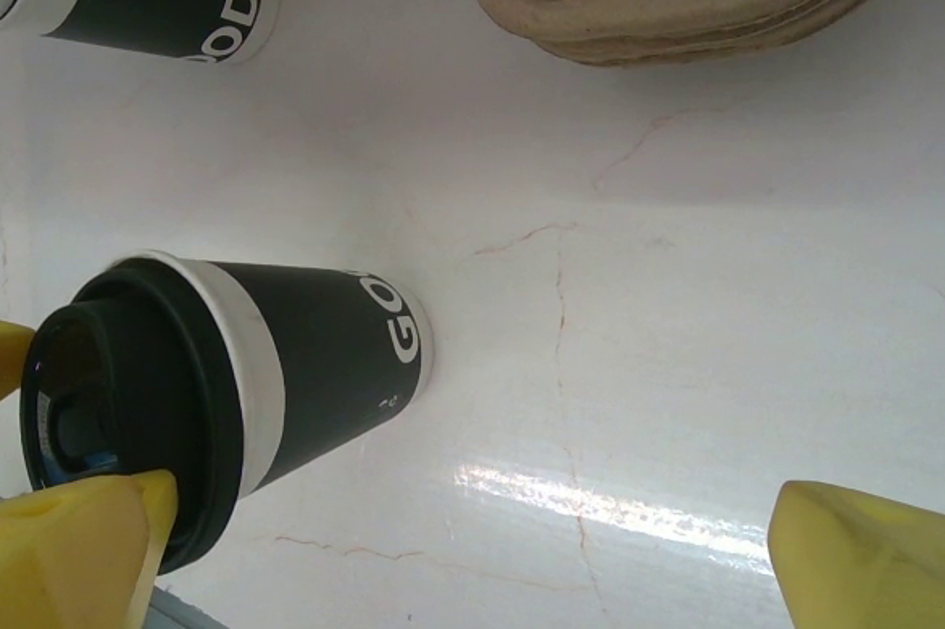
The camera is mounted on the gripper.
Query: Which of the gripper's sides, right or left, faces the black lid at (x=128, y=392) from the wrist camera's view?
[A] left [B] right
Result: A
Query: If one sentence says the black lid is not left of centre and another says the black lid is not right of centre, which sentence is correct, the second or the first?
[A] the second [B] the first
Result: A
